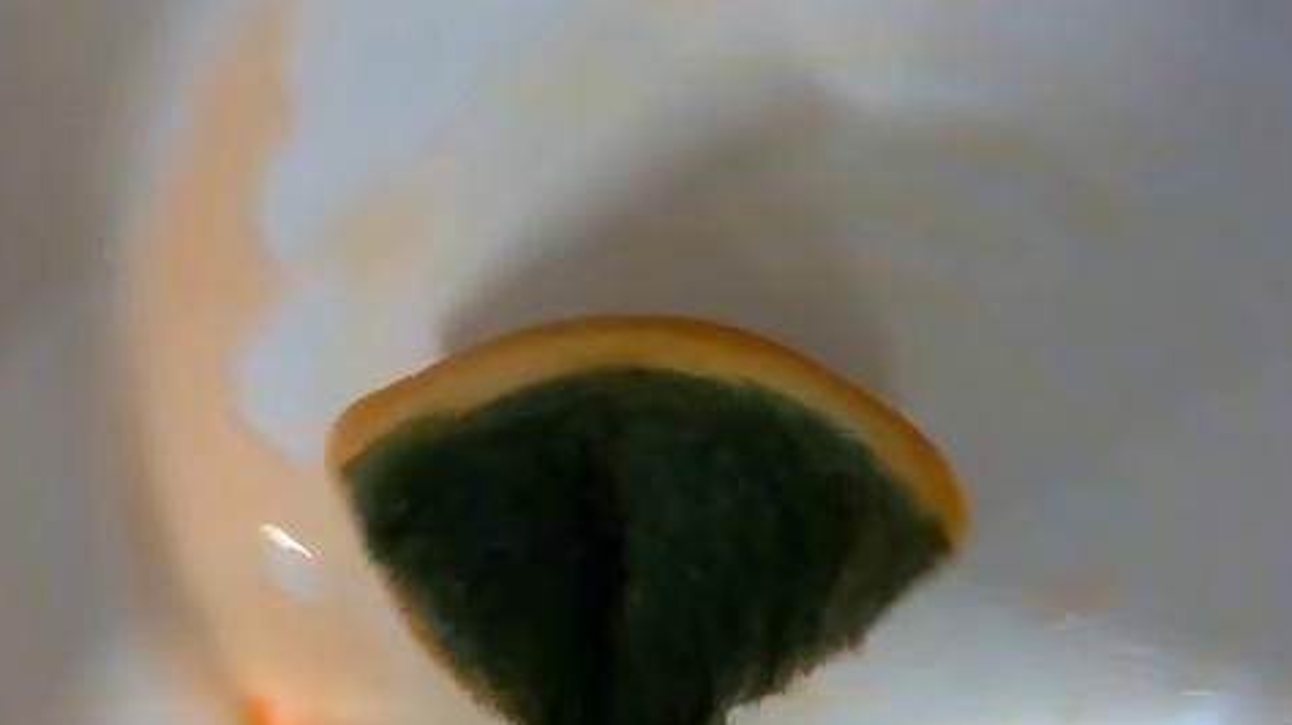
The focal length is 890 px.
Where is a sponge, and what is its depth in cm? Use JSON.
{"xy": [658, 511], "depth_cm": 8.5}
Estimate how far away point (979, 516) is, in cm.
9.4
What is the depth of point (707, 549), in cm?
8.6
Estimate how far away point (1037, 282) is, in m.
0.090
